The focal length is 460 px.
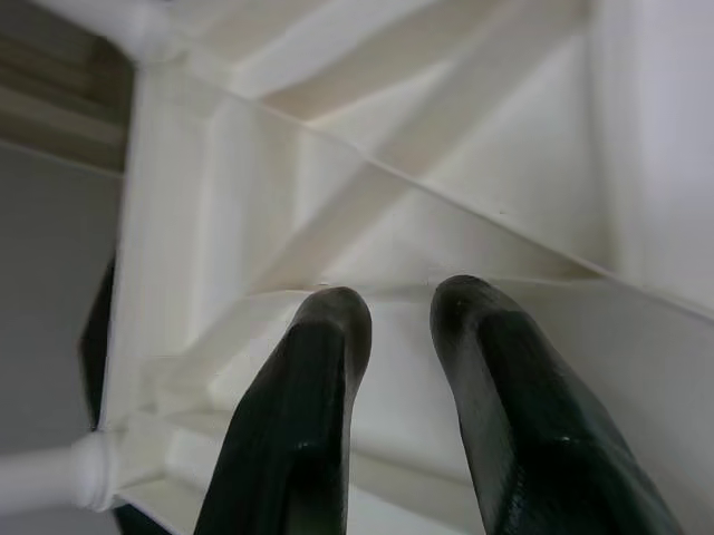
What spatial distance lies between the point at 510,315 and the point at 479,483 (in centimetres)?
2.9

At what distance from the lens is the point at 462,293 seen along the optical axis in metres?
0.088

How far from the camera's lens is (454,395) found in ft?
0.305

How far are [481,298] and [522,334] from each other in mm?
14

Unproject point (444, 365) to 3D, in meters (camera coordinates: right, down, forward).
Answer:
(0.017, 0.022, 0.098)

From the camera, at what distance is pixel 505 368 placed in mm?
66

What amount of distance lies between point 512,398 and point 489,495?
1.9 centimetres

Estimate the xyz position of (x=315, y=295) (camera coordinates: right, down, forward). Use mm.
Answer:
(-10, 6, 92)

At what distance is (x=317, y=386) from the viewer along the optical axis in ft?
0.209

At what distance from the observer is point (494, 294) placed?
8.5 cm

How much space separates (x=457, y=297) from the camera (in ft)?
0.289

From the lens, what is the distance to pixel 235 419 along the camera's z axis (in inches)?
2.52

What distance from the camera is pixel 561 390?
0.061 meters

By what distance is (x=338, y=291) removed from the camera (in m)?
0.095

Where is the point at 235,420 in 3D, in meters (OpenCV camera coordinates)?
(-0.019, 0.022, 0.064)
